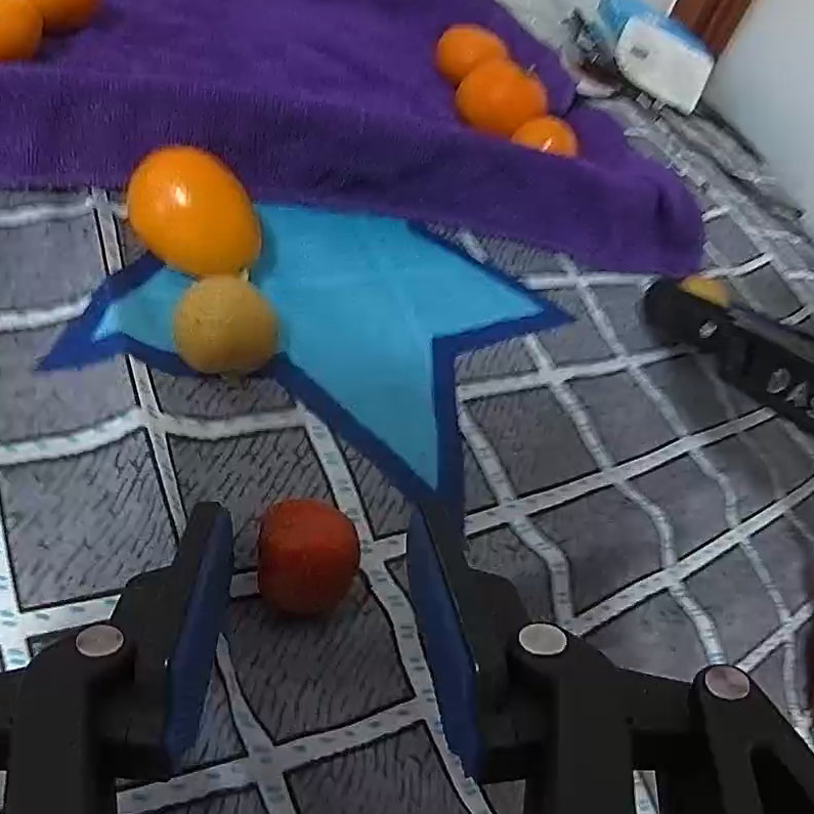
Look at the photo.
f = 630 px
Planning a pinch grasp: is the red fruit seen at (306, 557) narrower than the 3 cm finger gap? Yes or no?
yes
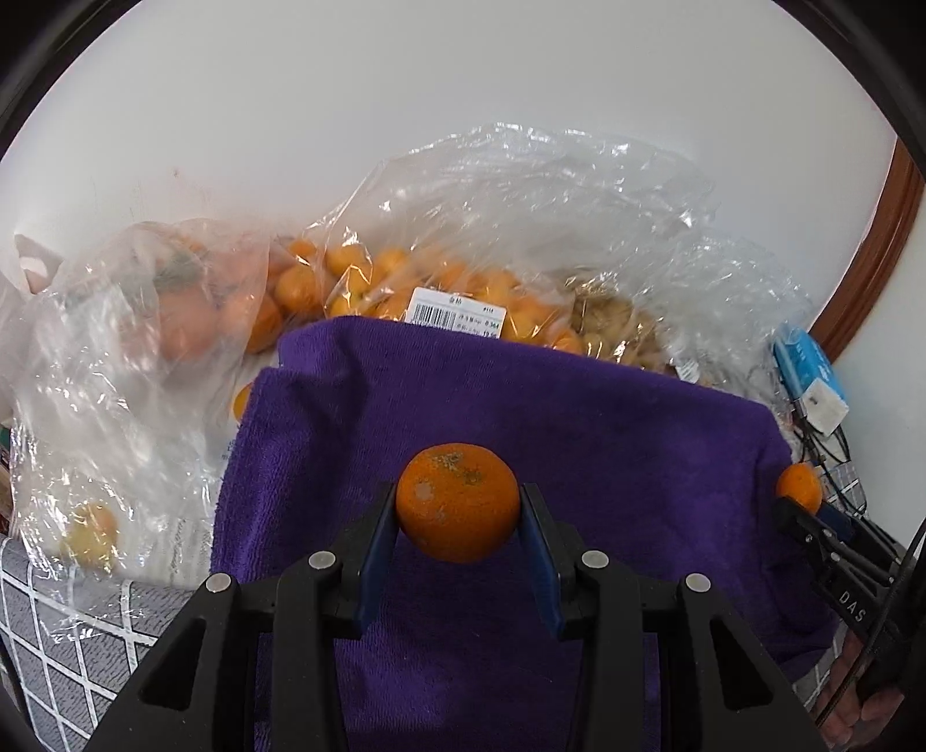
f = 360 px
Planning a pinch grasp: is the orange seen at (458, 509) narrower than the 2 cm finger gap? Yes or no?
no
